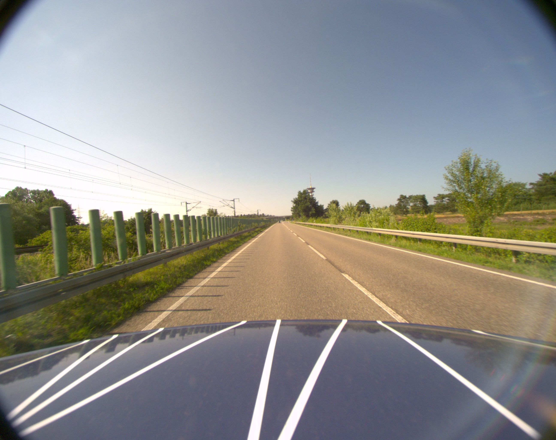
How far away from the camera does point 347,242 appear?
515 inches

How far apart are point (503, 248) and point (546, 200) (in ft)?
370

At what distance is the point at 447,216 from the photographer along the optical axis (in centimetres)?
6124

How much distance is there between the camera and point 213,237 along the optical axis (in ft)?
37.1

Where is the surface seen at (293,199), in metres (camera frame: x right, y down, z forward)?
(5.15, -8.02, 68.60)

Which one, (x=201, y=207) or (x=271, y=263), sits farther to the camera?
(x=201, y=207)

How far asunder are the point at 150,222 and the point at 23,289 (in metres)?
3.00

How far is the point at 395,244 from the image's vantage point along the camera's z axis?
1077cm

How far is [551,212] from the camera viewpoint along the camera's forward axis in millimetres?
50037

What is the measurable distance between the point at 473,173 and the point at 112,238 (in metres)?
14.3

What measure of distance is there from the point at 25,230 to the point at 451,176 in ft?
347

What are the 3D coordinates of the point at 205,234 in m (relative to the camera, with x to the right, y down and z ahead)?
(-3.76, 0.64, 9.98)

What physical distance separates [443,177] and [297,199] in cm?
5891

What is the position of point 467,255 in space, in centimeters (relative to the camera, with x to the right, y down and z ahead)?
(733, 131, 760)

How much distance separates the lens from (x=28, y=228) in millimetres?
65633

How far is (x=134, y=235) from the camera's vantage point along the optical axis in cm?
528

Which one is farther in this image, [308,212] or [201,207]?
[308,212]

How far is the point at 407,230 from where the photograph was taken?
13.0 metres

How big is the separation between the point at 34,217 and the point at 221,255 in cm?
9748

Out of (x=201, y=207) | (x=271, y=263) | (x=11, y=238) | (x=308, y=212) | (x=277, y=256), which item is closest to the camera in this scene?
(x=11, y=238)

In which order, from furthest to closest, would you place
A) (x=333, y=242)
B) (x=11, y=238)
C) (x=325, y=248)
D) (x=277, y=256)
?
(x=333, y=242), (x=325, y=248), (x=277, y=256), (x=11, y=238)

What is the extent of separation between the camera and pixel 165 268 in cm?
647
